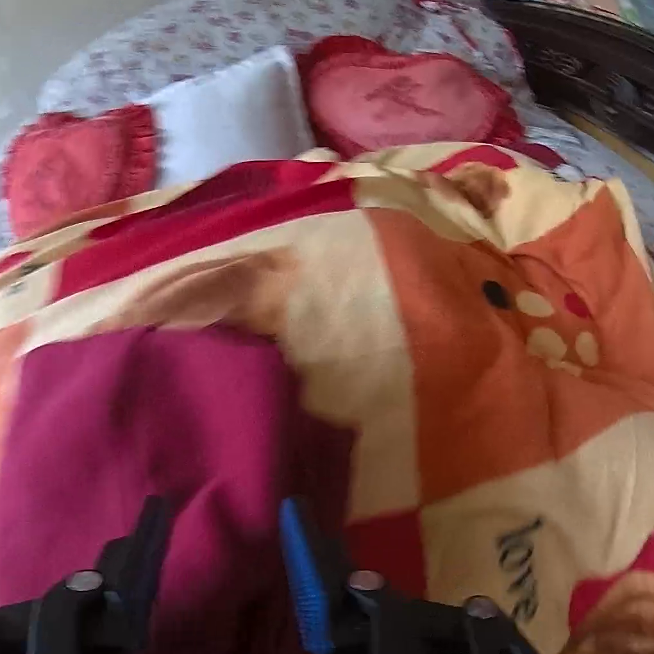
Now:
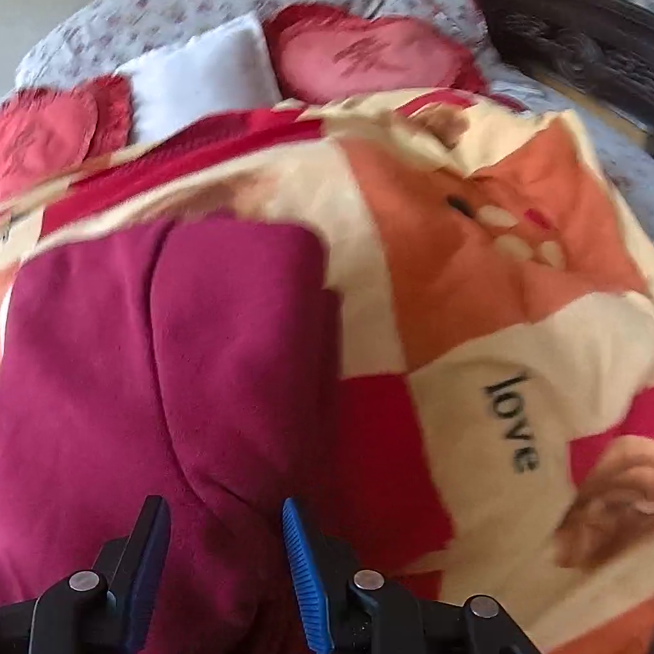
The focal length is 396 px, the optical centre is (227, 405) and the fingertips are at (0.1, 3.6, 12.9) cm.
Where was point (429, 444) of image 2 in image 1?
[431, 585]
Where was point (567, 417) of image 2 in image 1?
[576, 562]
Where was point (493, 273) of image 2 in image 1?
[525, 397]
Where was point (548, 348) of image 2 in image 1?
[569, 489]
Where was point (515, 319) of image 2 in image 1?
[540, 455]
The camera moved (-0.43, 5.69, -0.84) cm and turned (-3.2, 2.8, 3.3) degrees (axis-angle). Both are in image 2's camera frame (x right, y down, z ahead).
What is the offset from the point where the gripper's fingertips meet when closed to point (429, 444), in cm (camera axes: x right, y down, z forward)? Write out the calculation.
Same point in image 1: (431, 585)
Lens distortion: too large to triangulate
Depth ≈ 18.1 cm
Right of the camera ≈ 10.2 cm
Down from the camera ≈ 2.0 cm
From the fingertips = (right, down, depth) − fingertips = (10.2, 2.0, 18.1) − (0.1, 3.6, 12.9) = (10.1, -1.6, 5.2) cm
Between the fingers? no
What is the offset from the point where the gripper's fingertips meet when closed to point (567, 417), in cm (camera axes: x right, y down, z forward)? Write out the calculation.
Same point in image 1: (576, 562)
Lens distortion: too large to triangulate
Depth ≈ 15.4 cm
Right of the camera ≈ 18.3 cm
Down from the camera ≈ 0.6 cm
From the fingertips = (right, down, depth) − fingertips = (18.3, 0.6, 15.4) − (0.1, 3.6, 12.9) = (18.2, -3.0, 2.5) cm
Between the fingers? no
